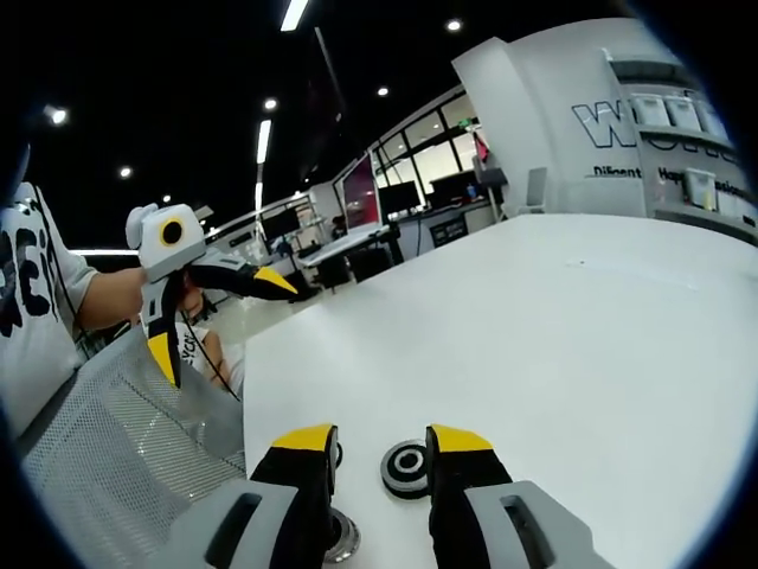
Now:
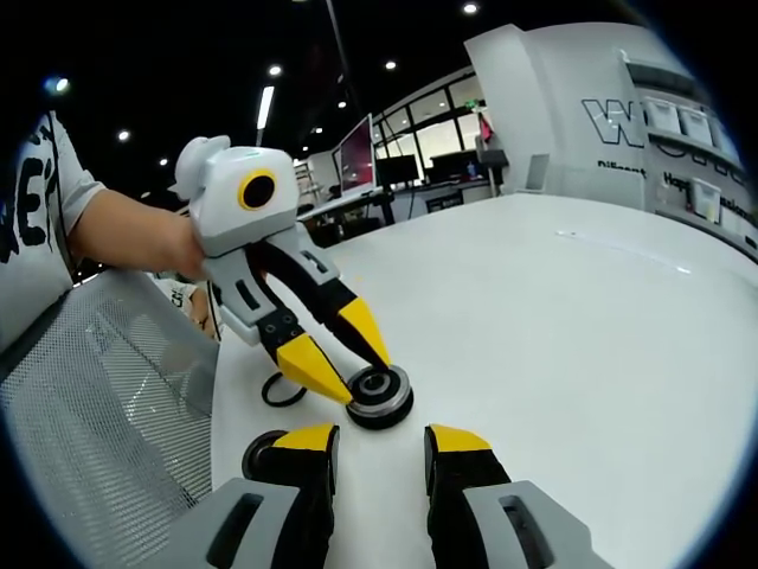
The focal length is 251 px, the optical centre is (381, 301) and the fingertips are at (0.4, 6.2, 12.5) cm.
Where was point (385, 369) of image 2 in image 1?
[414, 446]
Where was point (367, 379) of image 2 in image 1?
[402, 457]
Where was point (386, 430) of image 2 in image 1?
[417, 500]
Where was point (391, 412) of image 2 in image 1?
[422, 486]
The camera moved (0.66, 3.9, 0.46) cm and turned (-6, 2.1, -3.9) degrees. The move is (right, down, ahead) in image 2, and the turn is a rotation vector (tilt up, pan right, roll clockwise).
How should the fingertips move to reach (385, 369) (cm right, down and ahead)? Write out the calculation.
Same point in image 1: (414, 446)
Lens distortion: too large to triangulate
Depth by eye ≈ 15.3 cm
Right of the camera = (x - centre x) · depth / focal length = (385 - 381) · 15.3 / 251 = 0.2 cm
Down from the camera = (y - centre y) · depth / focal length = (369 - 301) · 15.3 / 251 = 4.1 cm
From the fingertips = (right, down, depth) - fingertips = (0.2, 4.1, 15.3) - (0.4, 6.2, 12.5) = (-0.2, -2.1, 2.8) cm
Between the fingers? no
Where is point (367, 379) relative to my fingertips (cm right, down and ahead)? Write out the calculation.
Same point in image 1: (402, 457)
Lens distortion: too large to triangulate
Depth by eye ≈ 15.1 cm
Right of the camera ≈ -0.9 cm
Down from the camera ≈ 4.9 cm
From the fingertips = (right, down, depth) - fingertips = (-0.9, 4.9, 15.1) - (0.4, 6.2, 12.5) = (-1.3, -1.3, 2.6) cm
Between the fingers? no
